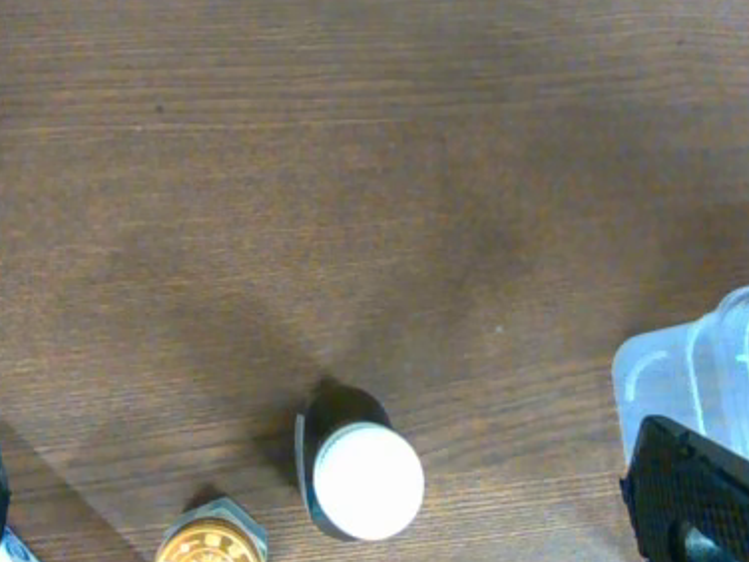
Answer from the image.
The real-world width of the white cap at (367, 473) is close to 3cm.
